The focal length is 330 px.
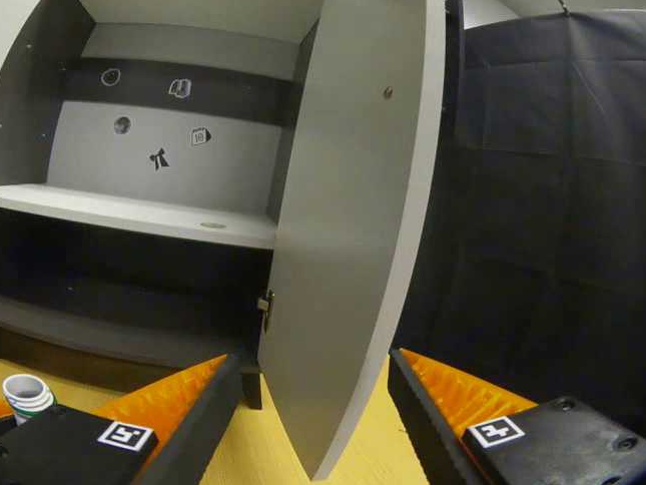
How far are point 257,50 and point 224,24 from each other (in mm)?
98

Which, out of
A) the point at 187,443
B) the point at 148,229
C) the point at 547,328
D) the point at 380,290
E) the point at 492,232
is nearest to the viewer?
the point at 187,443

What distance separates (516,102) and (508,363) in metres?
0.94

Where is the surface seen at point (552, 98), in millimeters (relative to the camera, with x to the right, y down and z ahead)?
(731, -483, 720)

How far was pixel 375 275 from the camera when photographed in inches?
7.17

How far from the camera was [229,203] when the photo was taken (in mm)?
606

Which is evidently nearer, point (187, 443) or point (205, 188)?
point (187, 443)

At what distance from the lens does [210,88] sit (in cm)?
53.3

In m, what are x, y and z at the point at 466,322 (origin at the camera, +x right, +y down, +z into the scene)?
(0.470, 0.304, 0.957)

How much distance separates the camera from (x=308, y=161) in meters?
0.32

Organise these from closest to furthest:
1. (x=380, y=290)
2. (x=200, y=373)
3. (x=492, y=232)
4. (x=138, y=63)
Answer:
(x=200, y=373) → (x=380, y=290) → (x=138, y=63) → (x=492, y=232)

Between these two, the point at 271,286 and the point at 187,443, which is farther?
the point at 271,286

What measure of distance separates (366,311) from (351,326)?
2.2 centimetres

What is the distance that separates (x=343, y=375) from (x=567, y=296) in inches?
33.20

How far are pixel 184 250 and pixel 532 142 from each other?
1.02 m

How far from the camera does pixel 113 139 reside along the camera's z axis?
49.8cm

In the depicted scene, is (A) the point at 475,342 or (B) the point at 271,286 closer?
(B) the point at 271,286

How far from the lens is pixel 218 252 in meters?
0.67

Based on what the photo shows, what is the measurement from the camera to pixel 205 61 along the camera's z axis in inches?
20.22

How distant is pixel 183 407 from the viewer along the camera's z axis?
0.10m

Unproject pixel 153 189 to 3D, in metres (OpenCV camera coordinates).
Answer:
(-0.326, -0.110, 0.550)

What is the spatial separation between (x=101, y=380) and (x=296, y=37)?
844 millimetres

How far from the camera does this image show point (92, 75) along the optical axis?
0.44 m
